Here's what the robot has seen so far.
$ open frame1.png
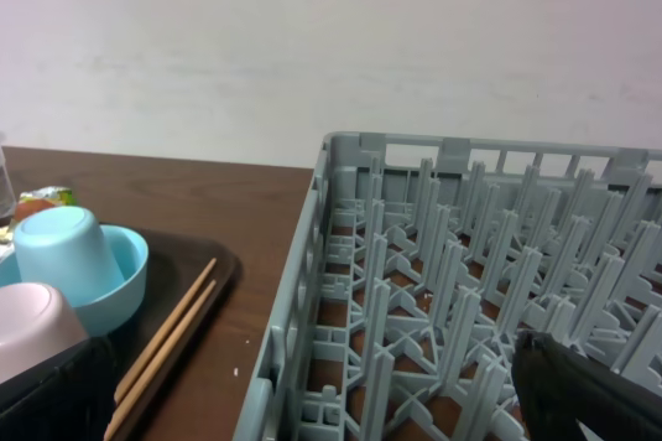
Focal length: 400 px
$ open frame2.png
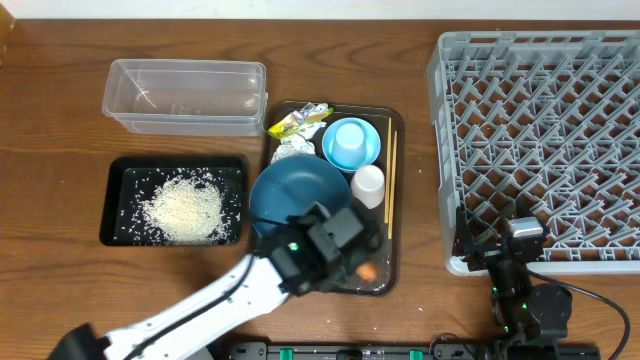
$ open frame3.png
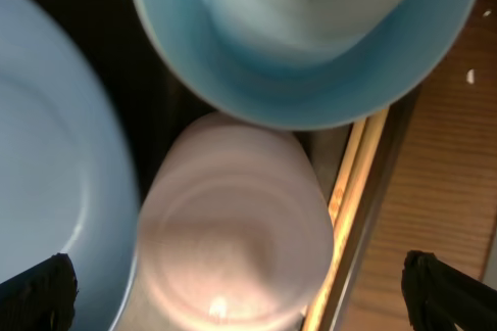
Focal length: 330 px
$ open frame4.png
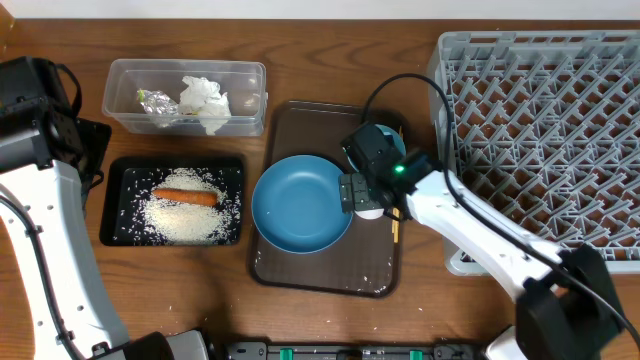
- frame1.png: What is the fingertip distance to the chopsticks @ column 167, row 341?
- 24 centimetres
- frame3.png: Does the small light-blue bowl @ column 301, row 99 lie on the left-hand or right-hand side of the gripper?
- Right
